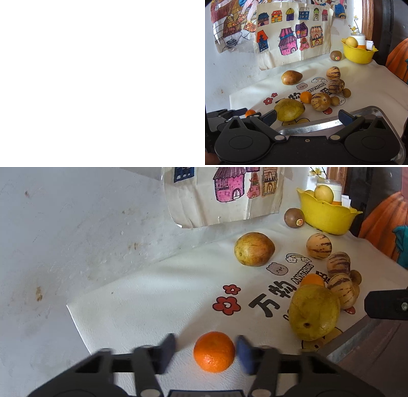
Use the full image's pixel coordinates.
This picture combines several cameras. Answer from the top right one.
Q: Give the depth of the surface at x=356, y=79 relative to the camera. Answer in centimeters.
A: ~35.1 cm.
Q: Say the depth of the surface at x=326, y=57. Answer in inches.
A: ~19.7 in.
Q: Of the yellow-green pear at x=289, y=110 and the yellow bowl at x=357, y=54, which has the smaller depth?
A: The yellow-green pear.
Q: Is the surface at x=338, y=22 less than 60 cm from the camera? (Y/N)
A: Y.
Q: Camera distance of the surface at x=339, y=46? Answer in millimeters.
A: ~511 mm.
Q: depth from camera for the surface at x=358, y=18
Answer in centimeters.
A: ~41.1 cm.
